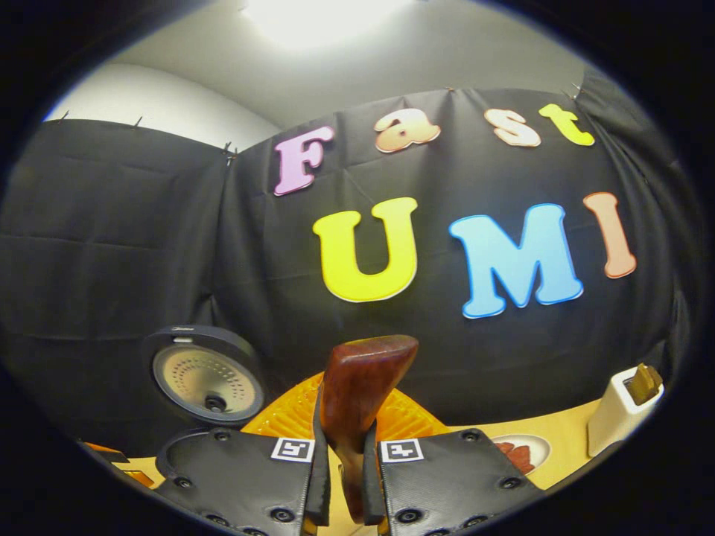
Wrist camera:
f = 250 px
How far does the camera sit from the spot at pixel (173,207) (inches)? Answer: about 31.6 inches
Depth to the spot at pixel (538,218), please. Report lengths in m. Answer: about 0.501 meters
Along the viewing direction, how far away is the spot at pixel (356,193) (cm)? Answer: about 71.5 centimeters
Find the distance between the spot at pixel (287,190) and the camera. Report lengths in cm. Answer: about 82.0 centimeters
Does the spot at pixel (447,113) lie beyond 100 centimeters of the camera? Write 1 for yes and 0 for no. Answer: 0
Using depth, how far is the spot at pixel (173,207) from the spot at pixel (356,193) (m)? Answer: about 0.829 meters
